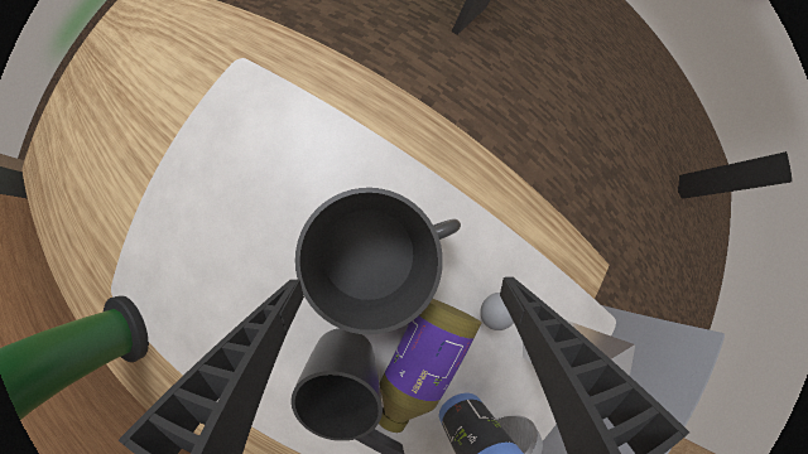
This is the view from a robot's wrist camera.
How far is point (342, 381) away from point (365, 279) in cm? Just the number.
11.3
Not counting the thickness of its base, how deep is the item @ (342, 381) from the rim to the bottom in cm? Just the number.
9.1
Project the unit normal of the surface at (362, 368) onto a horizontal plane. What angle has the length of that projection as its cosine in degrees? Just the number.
1
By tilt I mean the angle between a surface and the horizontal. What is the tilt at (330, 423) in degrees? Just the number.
90
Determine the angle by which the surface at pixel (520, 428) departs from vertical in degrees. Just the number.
0
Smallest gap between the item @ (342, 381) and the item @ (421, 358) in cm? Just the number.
0.7
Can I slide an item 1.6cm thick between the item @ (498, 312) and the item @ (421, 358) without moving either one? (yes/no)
No
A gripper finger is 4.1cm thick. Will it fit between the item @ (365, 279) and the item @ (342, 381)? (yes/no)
No
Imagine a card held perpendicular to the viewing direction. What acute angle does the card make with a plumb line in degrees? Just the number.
81
